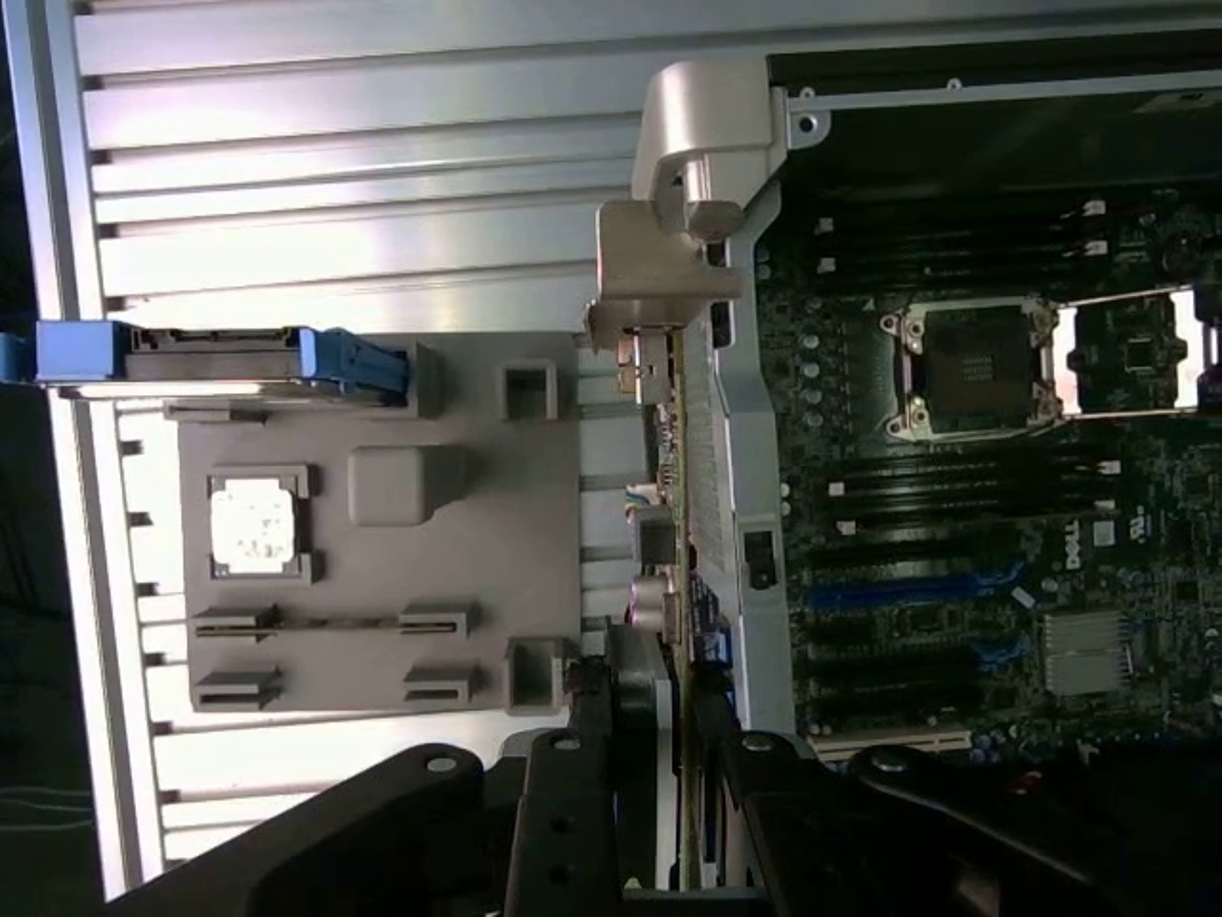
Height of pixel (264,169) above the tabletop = 0 mm
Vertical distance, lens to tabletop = 417 mm
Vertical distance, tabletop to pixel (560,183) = 0 mm
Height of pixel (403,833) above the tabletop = 325 mm
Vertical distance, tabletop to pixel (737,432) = 166 mm
